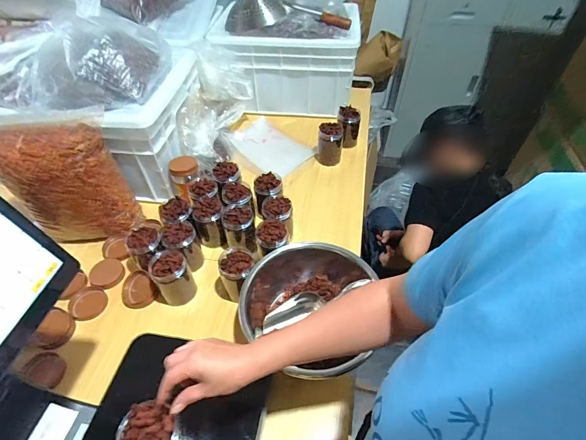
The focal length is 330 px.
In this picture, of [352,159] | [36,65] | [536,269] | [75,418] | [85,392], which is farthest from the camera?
[352,159]

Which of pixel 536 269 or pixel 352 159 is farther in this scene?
pixel 352 159

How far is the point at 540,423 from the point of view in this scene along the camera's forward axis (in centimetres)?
18.6

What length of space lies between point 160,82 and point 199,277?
1.798ft

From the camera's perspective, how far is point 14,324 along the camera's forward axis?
0.406 m

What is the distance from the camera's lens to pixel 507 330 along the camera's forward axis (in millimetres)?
222

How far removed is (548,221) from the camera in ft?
0.741

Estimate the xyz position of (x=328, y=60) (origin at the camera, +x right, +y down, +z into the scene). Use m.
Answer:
(0.122, -0.546, 1.141)

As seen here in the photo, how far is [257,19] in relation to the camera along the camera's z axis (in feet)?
3.726

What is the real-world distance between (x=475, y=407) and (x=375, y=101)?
2.004 m

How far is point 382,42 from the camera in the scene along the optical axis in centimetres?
181.8

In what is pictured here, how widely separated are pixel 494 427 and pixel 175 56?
3.607ft

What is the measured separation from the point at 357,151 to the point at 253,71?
1.564ft

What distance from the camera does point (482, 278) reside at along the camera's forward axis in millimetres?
251

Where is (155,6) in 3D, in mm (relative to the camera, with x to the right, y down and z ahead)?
(-484, -750, 1173)

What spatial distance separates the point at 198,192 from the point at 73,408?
517mm

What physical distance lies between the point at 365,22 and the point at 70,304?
1872 millimetres

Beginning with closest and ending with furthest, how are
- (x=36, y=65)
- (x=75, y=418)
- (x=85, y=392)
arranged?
(x=75, y=418)
(x=85, y=392)
(x=36, y=65)

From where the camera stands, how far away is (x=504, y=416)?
20.3cm

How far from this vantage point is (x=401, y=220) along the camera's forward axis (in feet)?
4.820

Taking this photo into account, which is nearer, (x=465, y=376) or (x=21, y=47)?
(x=465, y=376)

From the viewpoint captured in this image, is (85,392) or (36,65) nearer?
(85,392)

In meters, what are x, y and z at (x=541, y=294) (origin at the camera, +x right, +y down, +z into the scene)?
(0.160, 0.048, 0.215)
